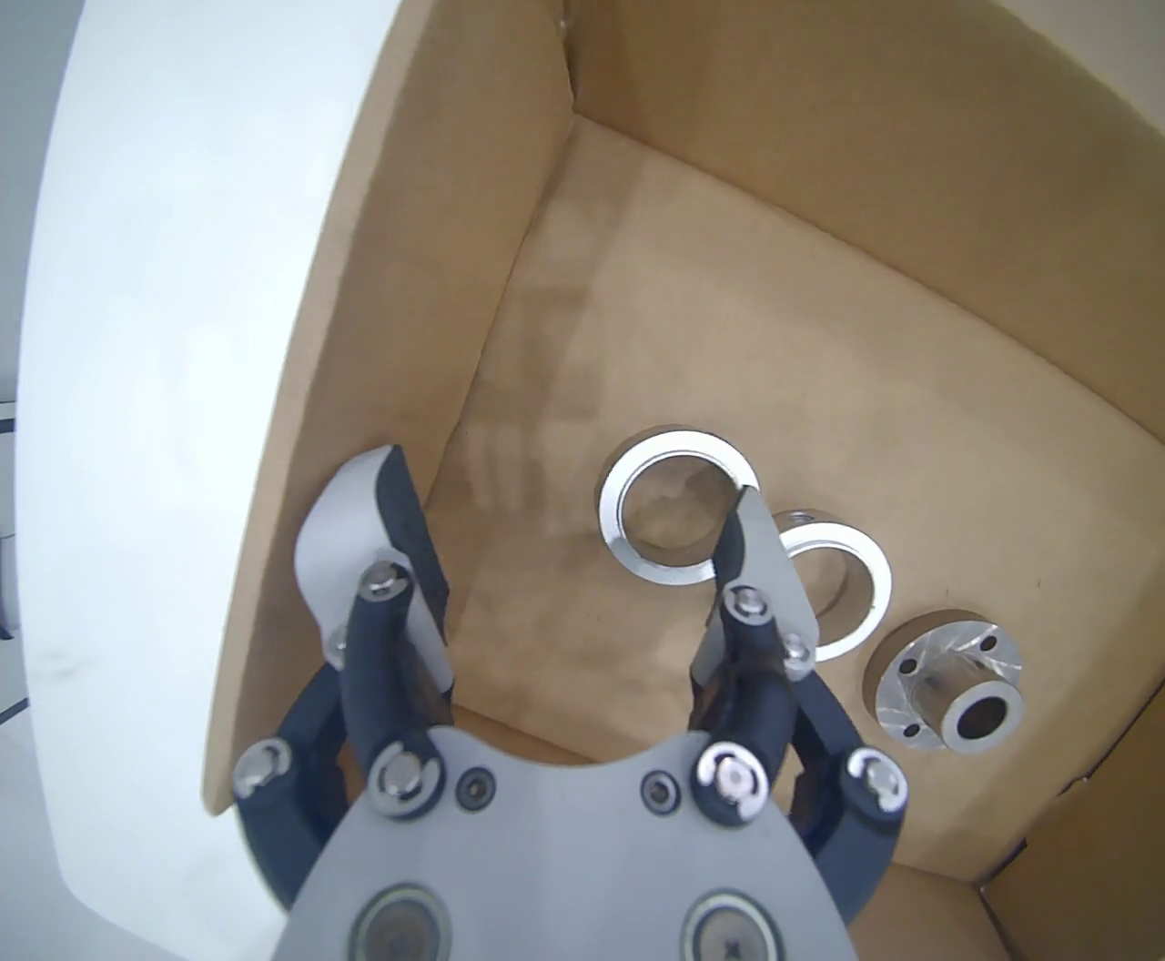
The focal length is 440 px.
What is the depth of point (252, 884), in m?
0.205
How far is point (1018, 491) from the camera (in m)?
0.137
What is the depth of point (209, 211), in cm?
12.6
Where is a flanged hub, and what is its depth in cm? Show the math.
Location: (949, 683)
Opposite edges: (939, 612), (947, 748)
Size in pixels = sqrt((947 - 939)^2 + (748 - 612)^2) = 136 px
True size ≈ 4.5 cm
Distance from the camera = focal length * true size / size in pixels = 440 * 4.5 / 136 = 14.6 cm
